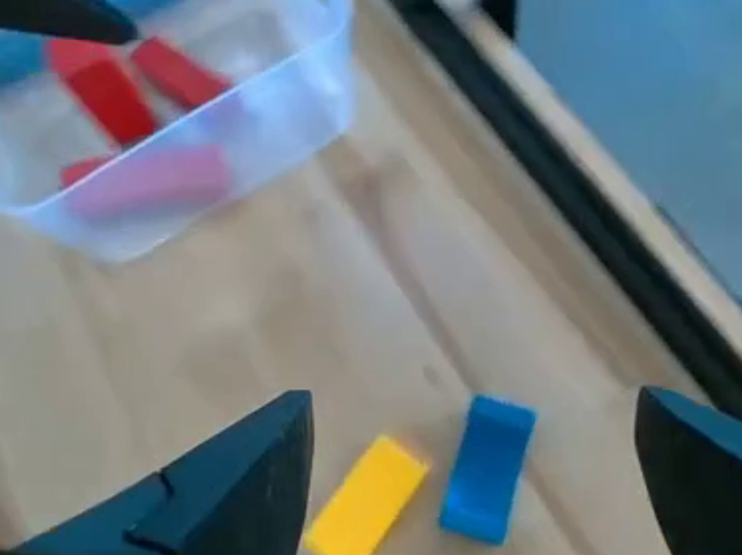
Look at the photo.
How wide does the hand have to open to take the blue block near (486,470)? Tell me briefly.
32 mm wide.
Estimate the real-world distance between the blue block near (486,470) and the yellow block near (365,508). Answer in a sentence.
I get 59 mm.
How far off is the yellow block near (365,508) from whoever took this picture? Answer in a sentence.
Its depth is about 297 mm.
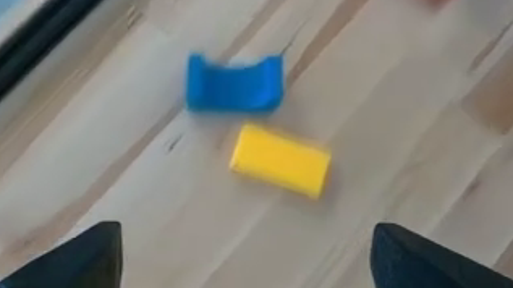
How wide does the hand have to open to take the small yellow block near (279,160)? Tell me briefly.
35 mm wide.
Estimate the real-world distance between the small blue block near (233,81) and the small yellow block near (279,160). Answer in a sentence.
I get 62 mm.
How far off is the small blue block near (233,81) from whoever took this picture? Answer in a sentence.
Its depth is about 353 mm.
